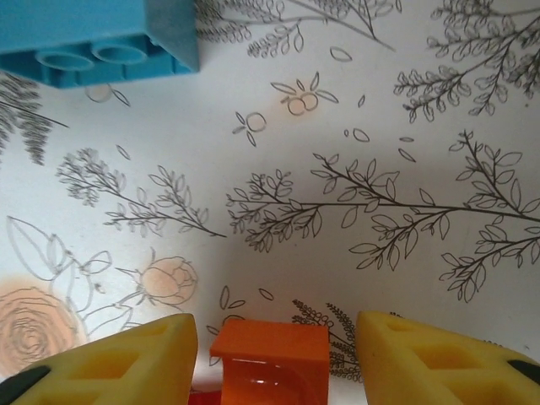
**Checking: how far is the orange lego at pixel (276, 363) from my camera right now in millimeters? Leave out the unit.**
85

